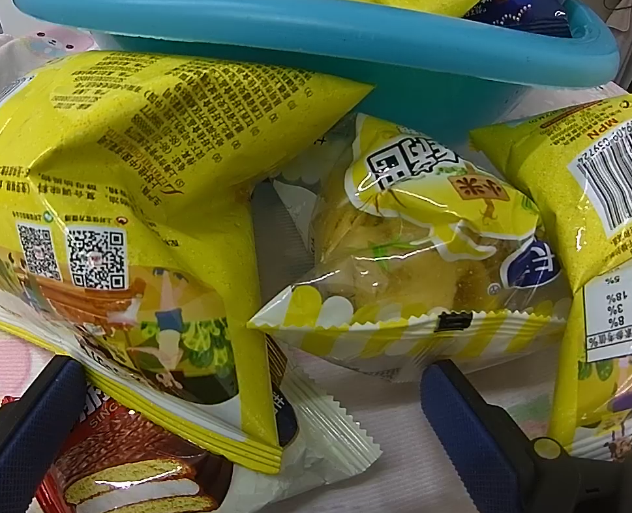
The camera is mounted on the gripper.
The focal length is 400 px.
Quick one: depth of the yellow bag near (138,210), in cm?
8.3
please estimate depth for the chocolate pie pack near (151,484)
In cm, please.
8.1
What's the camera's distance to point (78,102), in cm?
7.3
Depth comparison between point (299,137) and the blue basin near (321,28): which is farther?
point (299,137)
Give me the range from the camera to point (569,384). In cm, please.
7.8
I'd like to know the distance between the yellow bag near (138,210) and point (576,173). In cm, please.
11.2
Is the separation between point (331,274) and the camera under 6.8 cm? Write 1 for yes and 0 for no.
0
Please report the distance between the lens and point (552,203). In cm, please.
9.5
